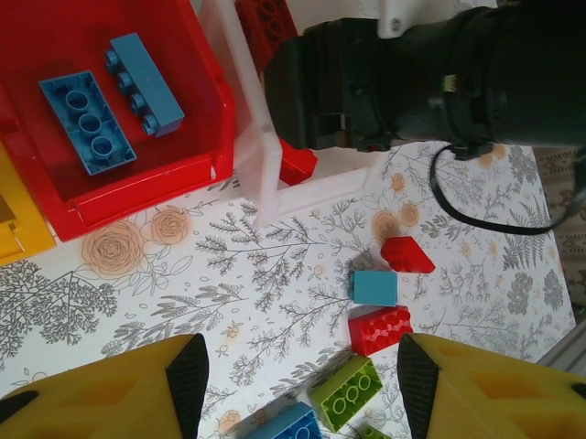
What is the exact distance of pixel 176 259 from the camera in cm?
27.2

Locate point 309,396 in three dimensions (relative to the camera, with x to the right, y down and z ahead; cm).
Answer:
(1.1, 15.5, 31.2)

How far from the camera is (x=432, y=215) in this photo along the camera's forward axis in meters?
0.421

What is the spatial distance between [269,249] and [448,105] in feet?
0.645

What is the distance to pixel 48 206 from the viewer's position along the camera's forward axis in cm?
19.0

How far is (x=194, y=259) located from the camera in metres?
0.278

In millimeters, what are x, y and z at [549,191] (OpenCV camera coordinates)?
(432, -49, 601)

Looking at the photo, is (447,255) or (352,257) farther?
(447,255)

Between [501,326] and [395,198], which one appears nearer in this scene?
[395,198]

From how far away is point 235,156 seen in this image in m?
0.263

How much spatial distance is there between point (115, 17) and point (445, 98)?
24.7cm

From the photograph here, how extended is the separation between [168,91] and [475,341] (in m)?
0.437

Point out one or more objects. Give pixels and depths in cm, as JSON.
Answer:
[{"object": "red container", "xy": [137, 198], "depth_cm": 22.8}]

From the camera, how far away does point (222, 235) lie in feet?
0.957

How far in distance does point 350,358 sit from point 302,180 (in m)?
0.177

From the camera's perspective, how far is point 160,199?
23.7cm

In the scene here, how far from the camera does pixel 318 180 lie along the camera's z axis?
278 mm
